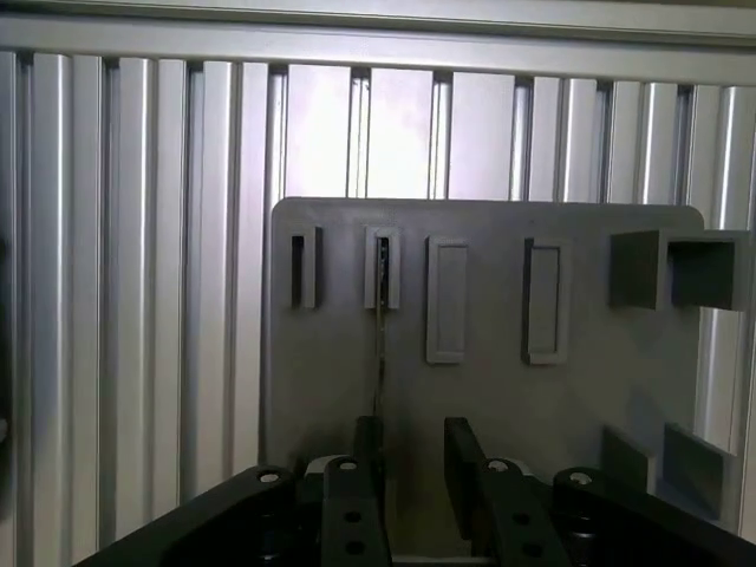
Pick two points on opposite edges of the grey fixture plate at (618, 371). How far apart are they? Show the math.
Real size ≈ 20.9 cm
Edge pixels: (266, 373), (694, 383)
Apparent size = √((694 - 266)² + (383 - 373)²) = 428 px
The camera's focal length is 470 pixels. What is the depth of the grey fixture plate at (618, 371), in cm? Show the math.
Depth = focal length × real size / apparent size = 470 × 20.9 / 428 = 23.0 cm
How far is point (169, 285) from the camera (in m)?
0.225
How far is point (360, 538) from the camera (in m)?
0.078
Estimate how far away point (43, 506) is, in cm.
22.7
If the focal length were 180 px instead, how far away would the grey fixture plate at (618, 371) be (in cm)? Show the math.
Depth = focal length × real size / apparent size = 180 × 20.9 / 428 = 8.8 cm
